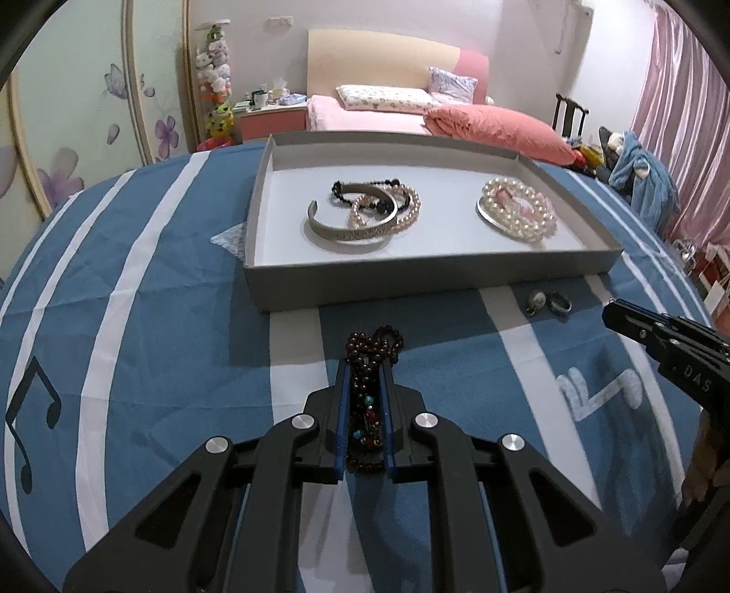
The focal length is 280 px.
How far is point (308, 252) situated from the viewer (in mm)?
180

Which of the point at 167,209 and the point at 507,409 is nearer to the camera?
the point at 507,409

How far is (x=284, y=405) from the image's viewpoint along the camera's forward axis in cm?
11.7

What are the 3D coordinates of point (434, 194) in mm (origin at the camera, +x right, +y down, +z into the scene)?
(67, -95, 247)

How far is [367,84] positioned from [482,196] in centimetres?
199.8

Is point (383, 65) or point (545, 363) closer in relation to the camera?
point (545, 363)

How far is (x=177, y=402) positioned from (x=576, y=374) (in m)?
0.230

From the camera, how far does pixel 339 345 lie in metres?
0.140

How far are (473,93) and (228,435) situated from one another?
100.85 inches

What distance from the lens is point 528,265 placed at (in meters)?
0.163

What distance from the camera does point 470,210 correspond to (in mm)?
236

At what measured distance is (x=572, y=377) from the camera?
135 millimetres

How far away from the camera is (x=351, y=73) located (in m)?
1.552

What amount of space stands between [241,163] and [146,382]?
9.98 inches

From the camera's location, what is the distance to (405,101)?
1.447 meters

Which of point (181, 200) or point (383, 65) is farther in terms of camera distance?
point (383, 65)

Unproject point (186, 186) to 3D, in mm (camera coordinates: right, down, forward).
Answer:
(-186, -115, 237)
